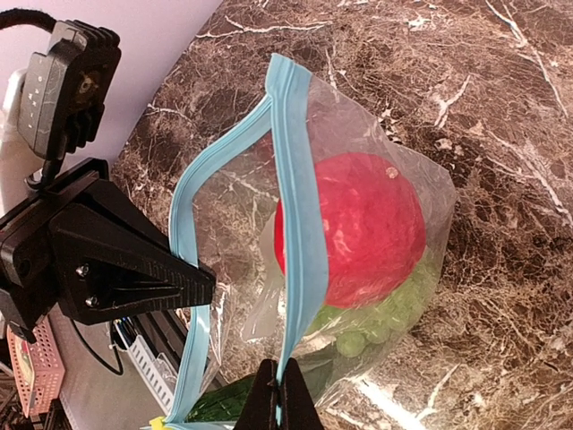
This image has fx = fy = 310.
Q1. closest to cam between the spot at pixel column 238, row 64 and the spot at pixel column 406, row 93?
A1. The spot at pixel column 406, row 93

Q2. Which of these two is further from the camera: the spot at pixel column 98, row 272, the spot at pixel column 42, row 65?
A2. The spot at pixel column 98, row 272

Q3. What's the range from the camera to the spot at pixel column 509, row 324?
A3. Approx. 7.3 in

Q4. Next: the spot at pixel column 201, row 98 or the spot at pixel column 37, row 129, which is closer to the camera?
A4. The spot at pixel column 37, row 129

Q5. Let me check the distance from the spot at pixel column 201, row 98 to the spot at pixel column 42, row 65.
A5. Approx. 15.0 in

